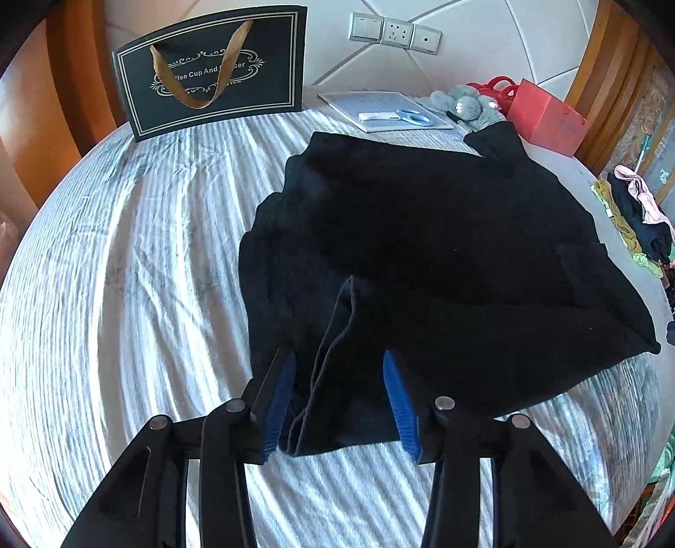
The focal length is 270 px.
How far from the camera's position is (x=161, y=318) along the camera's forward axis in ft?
0.557

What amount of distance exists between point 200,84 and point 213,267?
297 mm

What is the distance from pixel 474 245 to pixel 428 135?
0.757 feet

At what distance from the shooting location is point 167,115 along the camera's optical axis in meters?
0.294

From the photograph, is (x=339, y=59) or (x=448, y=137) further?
(x=339, y=59)

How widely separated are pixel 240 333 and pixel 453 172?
30.0 centimetres

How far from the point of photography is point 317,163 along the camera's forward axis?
10.35 inches

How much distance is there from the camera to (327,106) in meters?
0.385

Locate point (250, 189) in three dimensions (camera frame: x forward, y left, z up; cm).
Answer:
(25.1, 8.8, 8.6)

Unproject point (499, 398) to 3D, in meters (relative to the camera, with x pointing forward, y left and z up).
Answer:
(0.129, -0.100, -0.075)

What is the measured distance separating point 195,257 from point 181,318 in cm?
5.6

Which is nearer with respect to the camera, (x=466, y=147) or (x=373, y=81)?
(x=466, y=147)

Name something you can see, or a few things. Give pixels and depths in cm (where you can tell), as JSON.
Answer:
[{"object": "black gift bag", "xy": [215, 71]}, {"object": "striped bed sheet", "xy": [124, 252], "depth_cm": 19.7}, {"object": "black garment", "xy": [427, 231], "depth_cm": 23.1}, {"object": "grey plush toy", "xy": [466, 106], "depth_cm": 39.2}]

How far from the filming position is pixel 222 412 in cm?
7.0

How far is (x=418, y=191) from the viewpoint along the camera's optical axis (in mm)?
263

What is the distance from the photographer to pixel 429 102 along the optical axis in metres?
0.456

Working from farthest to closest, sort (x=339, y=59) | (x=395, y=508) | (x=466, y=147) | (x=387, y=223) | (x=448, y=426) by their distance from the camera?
(x=339, y=59)
(x=466, y=147)
(x=387, y=223)
(x=395, y=508)
(x=448, y=426)

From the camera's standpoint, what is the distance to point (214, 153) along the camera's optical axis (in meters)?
0.287
